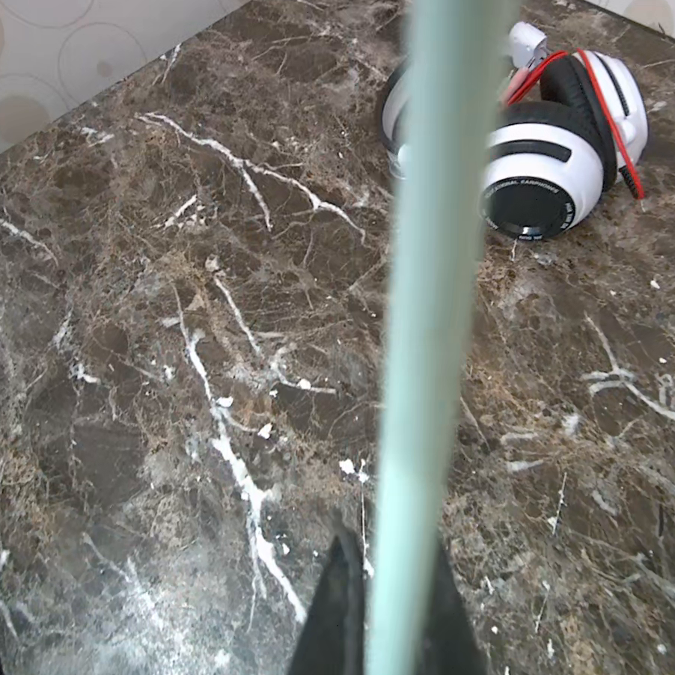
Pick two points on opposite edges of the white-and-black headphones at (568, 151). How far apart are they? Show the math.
Real size ≈ 12.6 cm
Endpoints: (557, 233), (582, 50)
Size in pixels = √((582 − 557)² + (233 − 50)²) = 185 px
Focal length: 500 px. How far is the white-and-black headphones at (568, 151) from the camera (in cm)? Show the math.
Depth = focal length × real size ÷ size in pixels = 500 × 12.6 ÷ 185 = 34.1 cm
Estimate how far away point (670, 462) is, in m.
0.308
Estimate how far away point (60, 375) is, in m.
0.391
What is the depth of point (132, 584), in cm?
30.9
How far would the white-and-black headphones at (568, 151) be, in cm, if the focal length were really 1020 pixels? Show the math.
Depth = focal length × real size ÷ size in pixels = 1020 × 12.6 ÷ 185 = 69.5 cm
